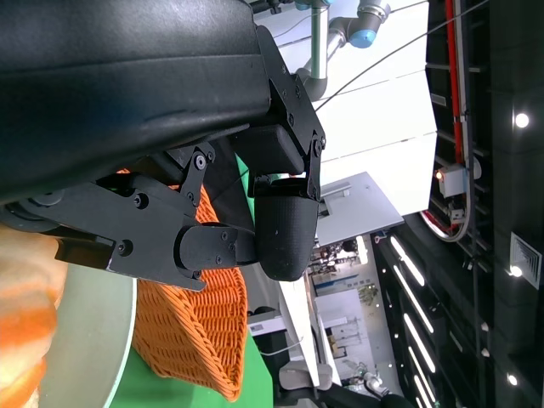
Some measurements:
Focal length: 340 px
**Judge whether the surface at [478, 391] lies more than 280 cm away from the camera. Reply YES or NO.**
YES

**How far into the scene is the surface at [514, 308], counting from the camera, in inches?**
160.0 in

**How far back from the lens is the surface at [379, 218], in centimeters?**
141.9 cm

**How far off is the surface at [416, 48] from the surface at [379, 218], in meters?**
1.197 m

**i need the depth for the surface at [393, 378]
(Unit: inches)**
233.5 in

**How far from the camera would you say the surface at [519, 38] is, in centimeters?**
305.8 cm

